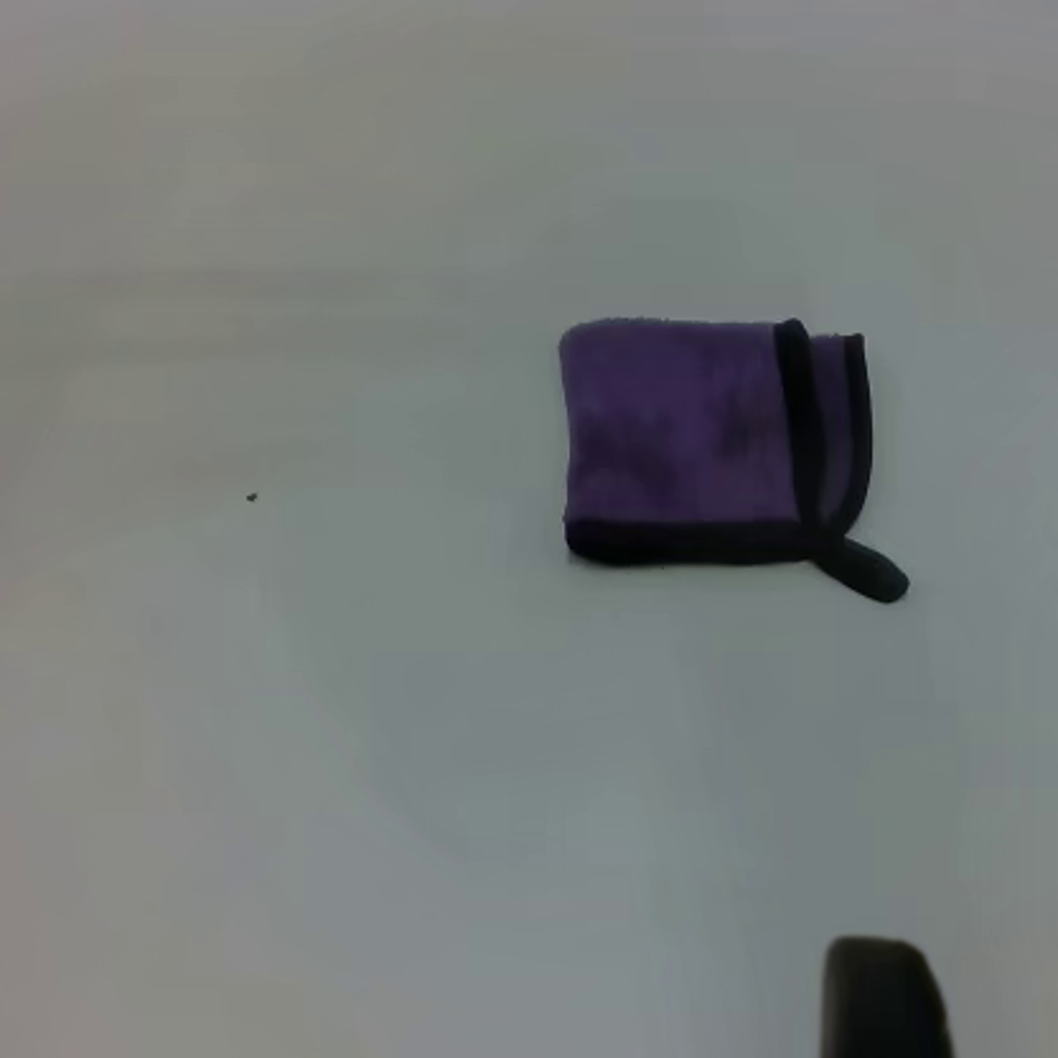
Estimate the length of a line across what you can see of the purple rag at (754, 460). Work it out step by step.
Real size ≈ 11.6 cm
Edge pixels: (569, 457), (871, 462)
Apparent size = sqrt((871 - 569)^2 + (462 - 457)^2) = 302 px
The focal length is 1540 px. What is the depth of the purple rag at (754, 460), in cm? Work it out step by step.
Distance = focal length * real size / apparent size = 1540 * 11.6 / 302 = 59.2 cm
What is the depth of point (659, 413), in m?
0.602
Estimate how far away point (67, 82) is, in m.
0.730
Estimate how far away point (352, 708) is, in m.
0.543
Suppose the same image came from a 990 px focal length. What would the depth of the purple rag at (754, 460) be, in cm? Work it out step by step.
Distance = focal length * real size / apparent size = 990 * 11.6 / 302 = 38.0 cm
